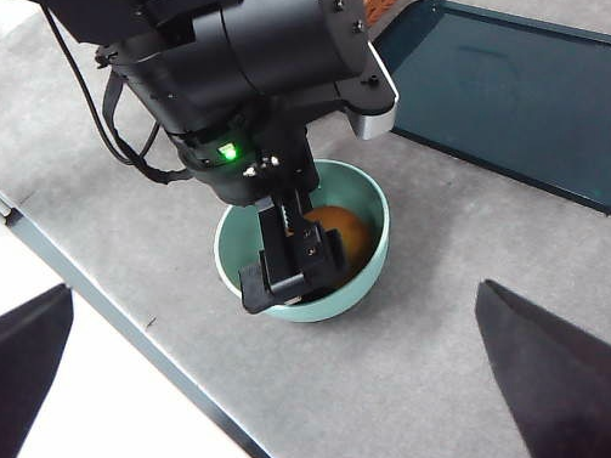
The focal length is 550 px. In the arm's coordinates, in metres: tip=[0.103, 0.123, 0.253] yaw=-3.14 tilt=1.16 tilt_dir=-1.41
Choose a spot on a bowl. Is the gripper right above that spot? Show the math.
Bowl: at (346, 187)
Where the gripper would land: below the image
Error right in the image ~ -0.010 m
Error up in the image ~ 0.192 m
Image right, in the arm's axes = (cos(yaw), sin(yaw)) = (cos(-3.14), sin(-3.14)) = (-1.000, -0.002)
Image up, in the arm's axes = (-sin(yaw), cos(yaw)) = (0.002, -1.000)
Move = error right * image right + error up * image up = -0.010 * (-1.000, -0.002) + 0.192 * (0.002, -1.000) = (0.010, -0.192) m
Goal = tip + move = (0.103, 0.123) + (0.010, -0.192) = (0.113, -0.069) m
Length of the move = sqrt(0.010**2 + (-0.192)**2) = 0.192 m
Lined up (within 0.02 m)? 0.192 >= 0.02, so no
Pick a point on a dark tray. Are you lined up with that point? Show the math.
Dark tray: at (541, 102)
Where the gripper would land: below the image
Error right in the image ~ 0.144 m
Error up in the image ~ 0.277 m
Image right, in the arm's axes = (cos(yaw), sin(yaw)) = (cos(-3.14), sin(-3.14)) = (-1.000, -0.002)
Image up, in the arm's axes = (-sin(yaw), cos(yaw)) = (0.002, -1.000)
Move = error right * image right + error up * image up = 0.144 * (-1.000, -0.002) + 0.277 * (0.002, -1.000) = (-0.143, -0.277) m
Goal = tip + move = (0.103, 0.123) + (-0.143, -0.277) = (-0.040, -0.154) m
Length of the move = sqrt((-0.143)**2 + (-0.277)**2) = 0.312 m
Lined up (within 0.02 m)? 0.312 >= 0.02, so no
